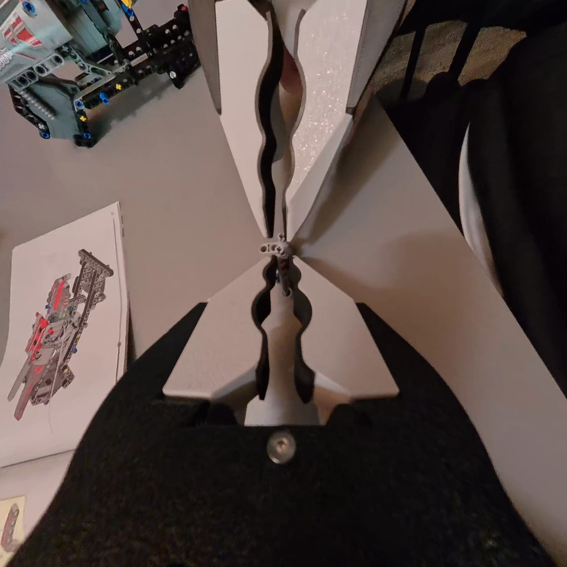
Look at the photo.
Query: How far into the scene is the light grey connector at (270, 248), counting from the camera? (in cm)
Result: 14.7 cm
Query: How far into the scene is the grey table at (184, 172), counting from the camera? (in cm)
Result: 20.9 cm
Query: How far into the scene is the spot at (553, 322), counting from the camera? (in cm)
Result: 13.6 cm
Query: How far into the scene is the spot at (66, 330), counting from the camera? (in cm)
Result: 19.9 cm
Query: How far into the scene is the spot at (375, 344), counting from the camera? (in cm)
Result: 7.9 cm
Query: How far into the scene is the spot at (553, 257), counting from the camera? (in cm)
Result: 13.6 cm
